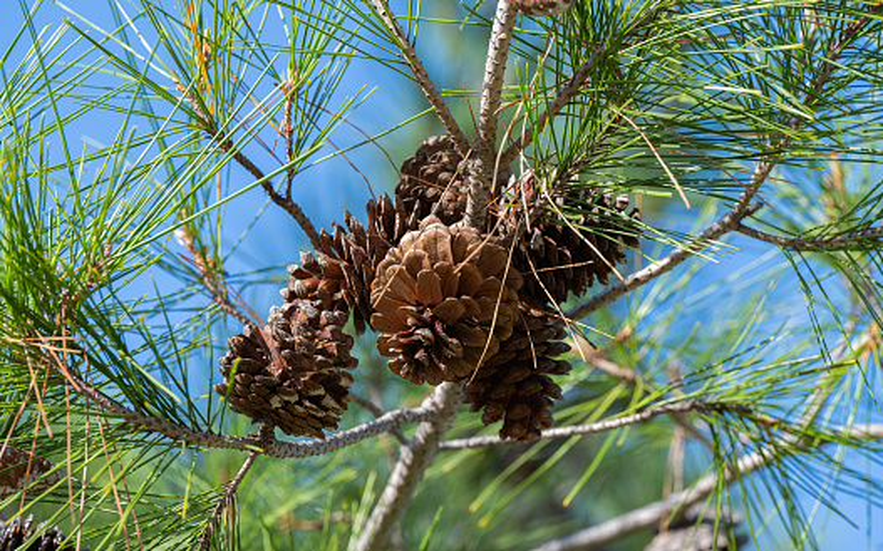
The z-distance from the camera to the cluster of pine cones at (431, 300) is 0.491 m.
The z-distance from the camera to the small pine cone at (443, 302) is 0.489 m.
The z-distance from the camera to the point at (295, 315) is 0.527 m.
The z-distance from the camera to the point at (218, 109) is 0.574 m.
The z-distance from the camera to the point at (434, 407) is 0.631 m.
The z-distance from the camera to the point at (520, 250) is 0.521 m.
The vector from the small pine cone at (443, 302) to the cluster of pine cones at (431, 300) has a length of 0.005 m.
